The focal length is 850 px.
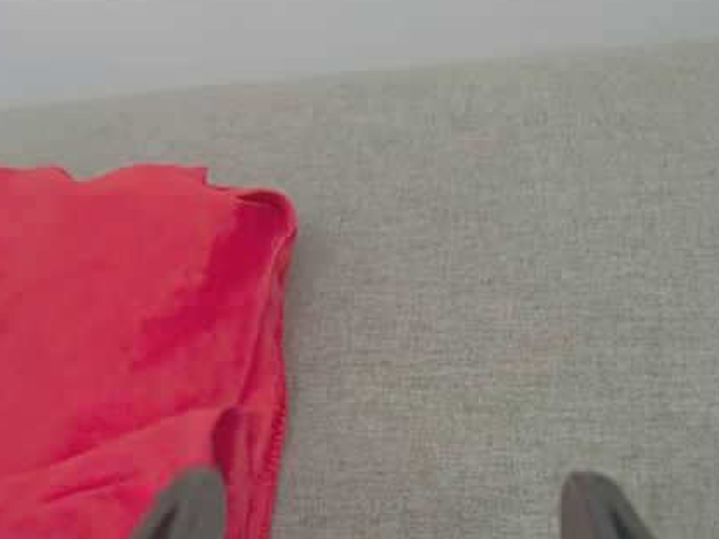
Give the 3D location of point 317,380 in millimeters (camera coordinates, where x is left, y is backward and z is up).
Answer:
(13, -252, -33)

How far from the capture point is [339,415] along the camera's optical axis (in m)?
0.242

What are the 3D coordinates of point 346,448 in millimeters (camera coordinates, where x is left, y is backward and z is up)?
(4, -234, -50)

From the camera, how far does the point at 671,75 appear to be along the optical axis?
1.142 feet

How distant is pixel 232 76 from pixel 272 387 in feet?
1.301

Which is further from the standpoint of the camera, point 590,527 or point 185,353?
point 185,353

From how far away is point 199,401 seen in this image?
0.239m

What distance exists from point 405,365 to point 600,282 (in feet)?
0.217

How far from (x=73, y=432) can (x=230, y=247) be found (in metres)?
0.073

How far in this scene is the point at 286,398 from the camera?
245 millimetres

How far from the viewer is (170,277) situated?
0.877 ft

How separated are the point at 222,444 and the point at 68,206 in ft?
0.406

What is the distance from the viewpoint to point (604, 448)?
0.221m

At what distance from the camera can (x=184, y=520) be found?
0.091 m

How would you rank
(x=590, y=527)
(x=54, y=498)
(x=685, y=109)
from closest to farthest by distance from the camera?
(x=590, y=527), (x=54, y=498), (x=685, y=109)

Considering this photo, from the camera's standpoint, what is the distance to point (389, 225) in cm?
29.8

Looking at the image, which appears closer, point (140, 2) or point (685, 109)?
point (685, 109)

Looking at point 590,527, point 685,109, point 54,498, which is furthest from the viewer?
point 685,109

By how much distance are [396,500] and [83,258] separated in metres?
0.136

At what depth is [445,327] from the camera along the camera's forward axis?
25.9cm

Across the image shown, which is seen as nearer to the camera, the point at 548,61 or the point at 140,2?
the point at 548,61

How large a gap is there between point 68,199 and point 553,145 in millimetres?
173

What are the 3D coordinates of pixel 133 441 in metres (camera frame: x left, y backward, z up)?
(0.061, -0.229, -0.046)
